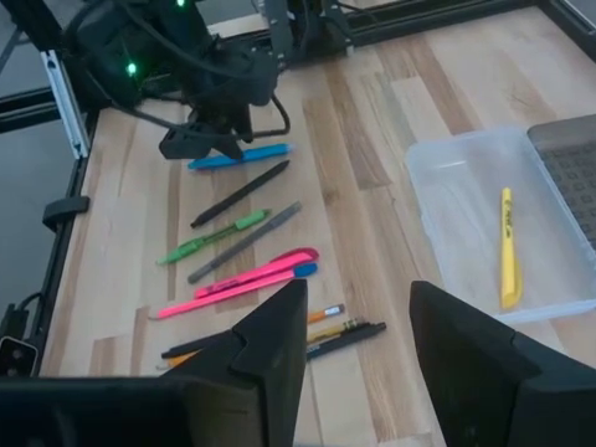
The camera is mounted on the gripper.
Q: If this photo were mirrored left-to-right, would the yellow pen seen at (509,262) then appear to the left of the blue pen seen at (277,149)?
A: Yes.
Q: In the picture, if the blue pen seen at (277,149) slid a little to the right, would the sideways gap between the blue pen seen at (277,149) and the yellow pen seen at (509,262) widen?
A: No.
